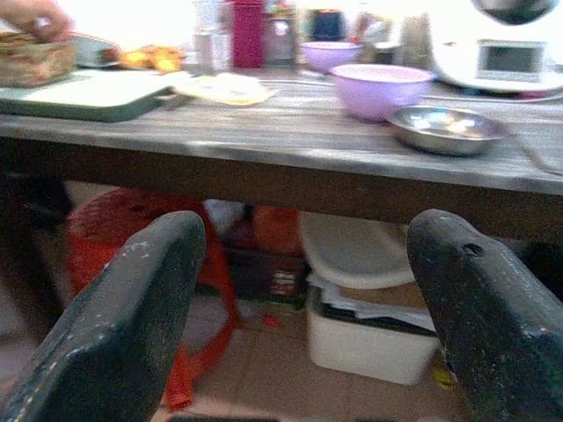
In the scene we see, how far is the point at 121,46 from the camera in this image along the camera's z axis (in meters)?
0.74

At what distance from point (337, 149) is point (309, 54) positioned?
488 millimetres

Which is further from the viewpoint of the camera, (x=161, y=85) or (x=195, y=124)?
(x=161, y=85)

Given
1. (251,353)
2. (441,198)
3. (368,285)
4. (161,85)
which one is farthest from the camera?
(251,353)

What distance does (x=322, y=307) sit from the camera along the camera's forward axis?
0.83m

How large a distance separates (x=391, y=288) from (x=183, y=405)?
0.56 metres

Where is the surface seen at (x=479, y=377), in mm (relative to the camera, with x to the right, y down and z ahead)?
(38, 32, 69)

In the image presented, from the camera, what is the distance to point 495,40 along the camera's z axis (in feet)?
2.17

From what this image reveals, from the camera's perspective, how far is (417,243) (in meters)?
0.10

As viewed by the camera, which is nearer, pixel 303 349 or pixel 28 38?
pixel 28 38

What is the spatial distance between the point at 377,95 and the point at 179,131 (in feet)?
0.85

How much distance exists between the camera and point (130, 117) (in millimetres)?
500

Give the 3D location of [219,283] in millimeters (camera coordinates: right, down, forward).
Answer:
(-157, 178, 877)

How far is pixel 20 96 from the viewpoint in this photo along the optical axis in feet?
1.68

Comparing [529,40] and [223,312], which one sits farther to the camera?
[223,312]

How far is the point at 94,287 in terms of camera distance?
2.51 inches

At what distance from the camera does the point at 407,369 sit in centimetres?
85.4

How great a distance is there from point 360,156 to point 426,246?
0.31 m

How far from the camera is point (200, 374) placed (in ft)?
2.77

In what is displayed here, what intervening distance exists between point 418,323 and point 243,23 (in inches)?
31.13

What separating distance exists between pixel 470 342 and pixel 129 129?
1.564 ft

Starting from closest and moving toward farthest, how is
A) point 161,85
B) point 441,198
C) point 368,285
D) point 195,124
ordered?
1. point 441,198
2. point 195,124
3. point 161,85
4. point 368,285

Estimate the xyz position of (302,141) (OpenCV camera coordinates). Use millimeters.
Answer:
(22, -83, 430)
